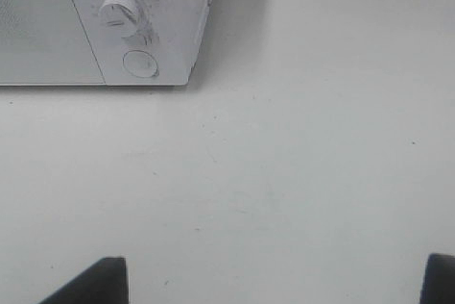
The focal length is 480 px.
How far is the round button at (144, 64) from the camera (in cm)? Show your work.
Actual span ≈ 3.5 cm
Edges: (124, 64), (156, 64)
Span in the image = 156 − 124 = 32 px
Distance from the camera = focal length × actual span ÷ span in the image = 480 × 3.5 ÷ 32 = 52.5 cm
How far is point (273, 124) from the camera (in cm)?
50.7
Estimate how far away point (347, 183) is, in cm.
45.0
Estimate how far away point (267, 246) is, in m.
0.408
